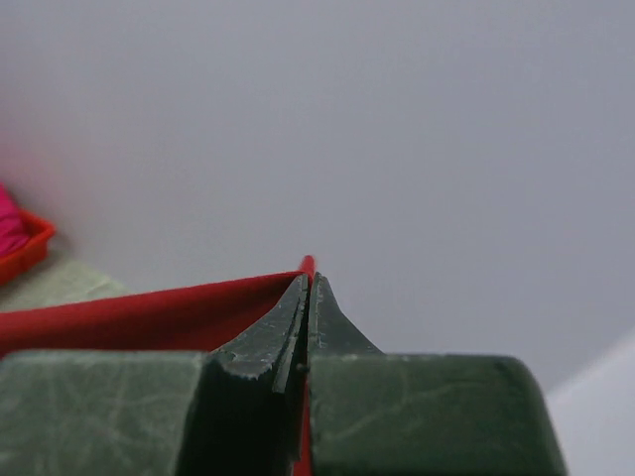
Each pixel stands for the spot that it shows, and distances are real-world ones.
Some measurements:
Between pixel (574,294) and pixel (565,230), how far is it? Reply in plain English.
4 inches
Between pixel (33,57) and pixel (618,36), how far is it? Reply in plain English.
30 inches
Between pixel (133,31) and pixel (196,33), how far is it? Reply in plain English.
4 inches
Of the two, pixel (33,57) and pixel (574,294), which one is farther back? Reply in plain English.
The farther one is pixel (33,57).
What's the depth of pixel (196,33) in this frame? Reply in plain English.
19 inches, roughly.
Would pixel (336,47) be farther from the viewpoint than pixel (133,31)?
Nope.
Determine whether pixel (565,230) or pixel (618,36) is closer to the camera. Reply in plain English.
Pixel (618,36) is closest.
